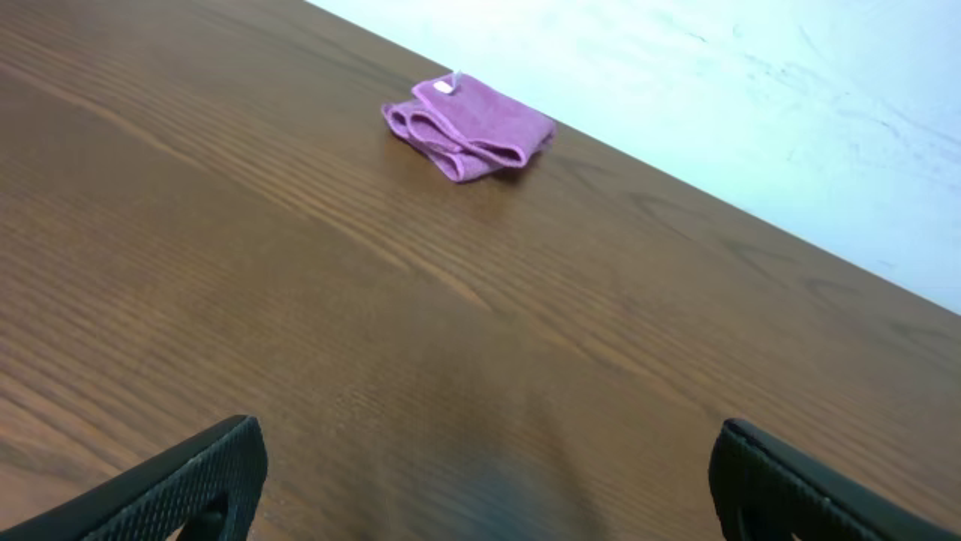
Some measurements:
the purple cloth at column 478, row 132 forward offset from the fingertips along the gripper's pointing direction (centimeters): 36.6
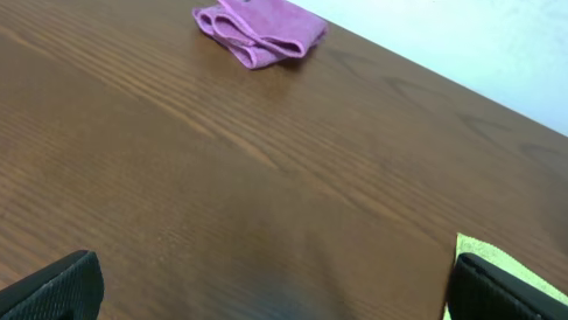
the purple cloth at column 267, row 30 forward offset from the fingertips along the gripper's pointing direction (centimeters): 36.7
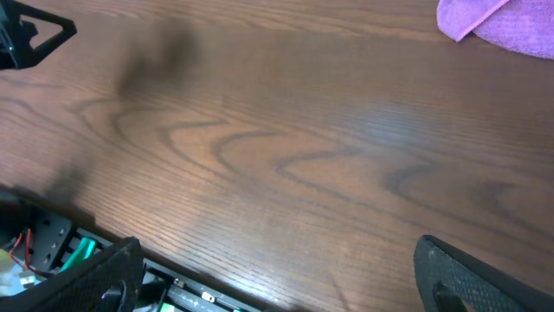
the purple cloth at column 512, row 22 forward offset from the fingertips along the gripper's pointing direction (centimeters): 29.7
